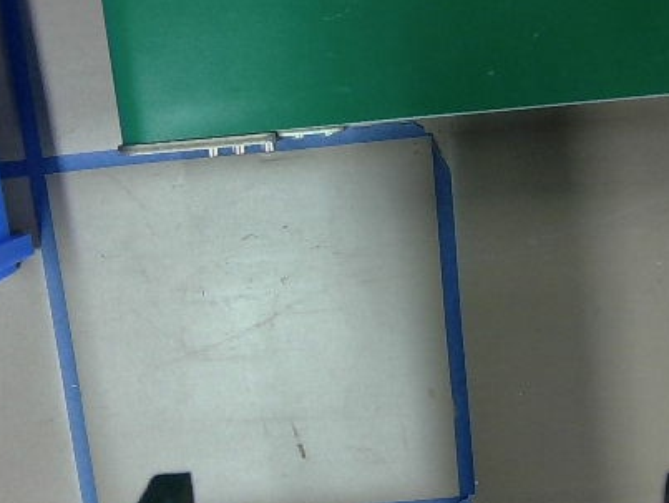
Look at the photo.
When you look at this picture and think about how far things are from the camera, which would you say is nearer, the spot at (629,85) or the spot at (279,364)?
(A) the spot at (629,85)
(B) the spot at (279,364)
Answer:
A
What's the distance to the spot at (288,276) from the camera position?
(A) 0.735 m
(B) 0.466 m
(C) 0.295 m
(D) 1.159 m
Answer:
B
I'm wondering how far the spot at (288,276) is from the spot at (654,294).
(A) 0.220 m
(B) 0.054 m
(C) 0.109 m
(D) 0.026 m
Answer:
A
